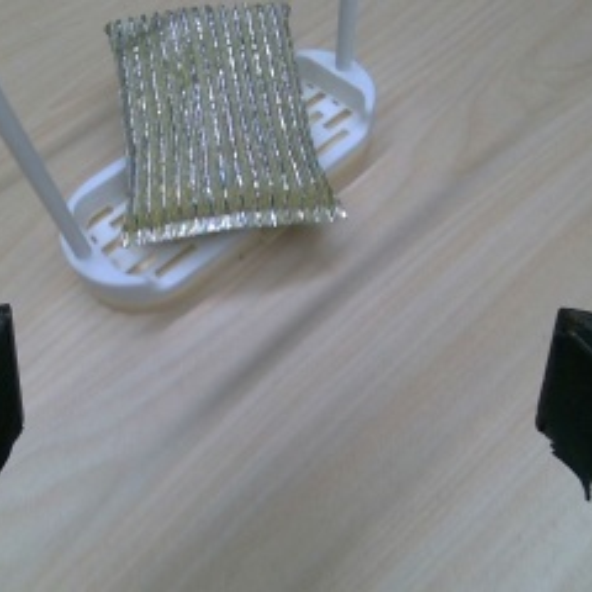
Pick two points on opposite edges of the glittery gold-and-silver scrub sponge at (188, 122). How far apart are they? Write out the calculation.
True size ≈ 8.2 cm
Opposite edges: (125, 131), (304, 108)
Apparent size = √((304 - 125)² + (131 - 108)²) = 180 px
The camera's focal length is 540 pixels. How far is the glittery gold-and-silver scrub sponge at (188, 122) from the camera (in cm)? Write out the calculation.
Depth = focal length · true size / apparent size = 540 · 8.2 / 180 = 24.6 cm
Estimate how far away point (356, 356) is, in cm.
22.3
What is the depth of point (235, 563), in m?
0.193
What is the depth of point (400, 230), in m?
0.247
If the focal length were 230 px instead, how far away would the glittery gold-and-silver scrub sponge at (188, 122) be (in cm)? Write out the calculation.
Depth = focal length · true size / apparent size = 230 · 8.2 / 180 = 10.5 cm
